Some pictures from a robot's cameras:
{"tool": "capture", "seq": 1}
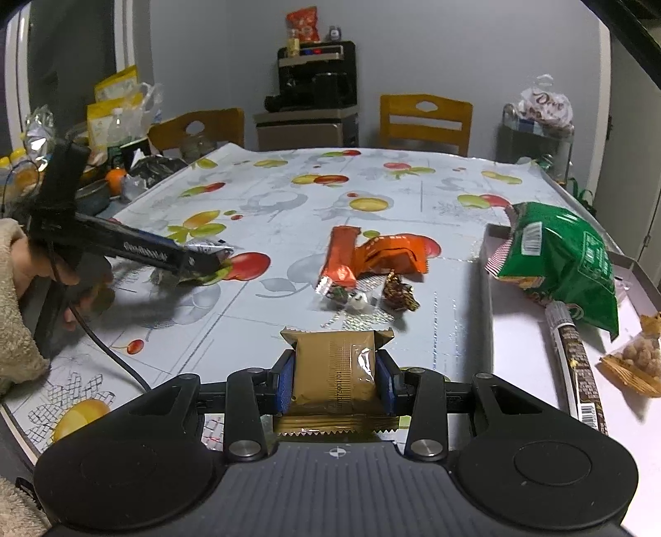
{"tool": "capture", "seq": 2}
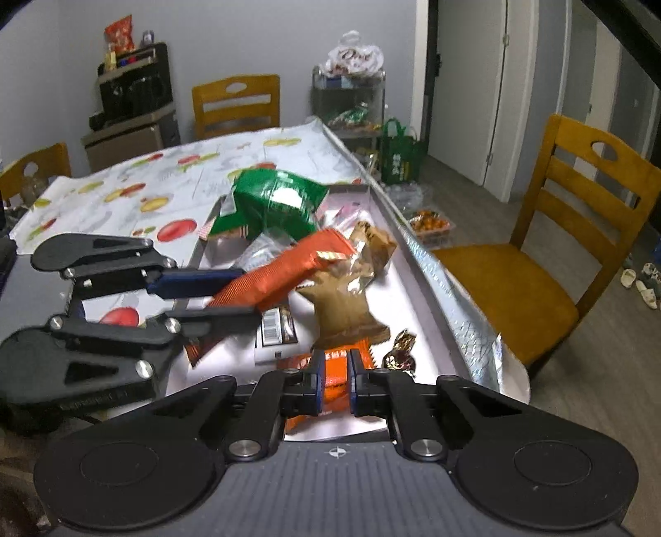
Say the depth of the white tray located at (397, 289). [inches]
10.6 inches

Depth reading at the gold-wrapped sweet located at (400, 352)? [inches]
8.2 inches

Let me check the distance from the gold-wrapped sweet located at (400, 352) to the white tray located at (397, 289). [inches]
2.9 inches

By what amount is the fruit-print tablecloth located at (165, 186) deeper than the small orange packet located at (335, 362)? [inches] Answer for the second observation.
11.9 inches

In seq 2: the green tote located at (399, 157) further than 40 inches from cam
yes

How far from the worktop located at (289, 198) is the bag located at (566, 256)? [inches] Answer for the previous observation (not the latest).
15.0 inches

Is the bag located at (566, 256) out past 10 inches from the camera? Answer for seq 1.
no

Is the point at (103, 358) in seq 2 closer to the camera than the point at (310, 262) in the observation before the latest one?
yes

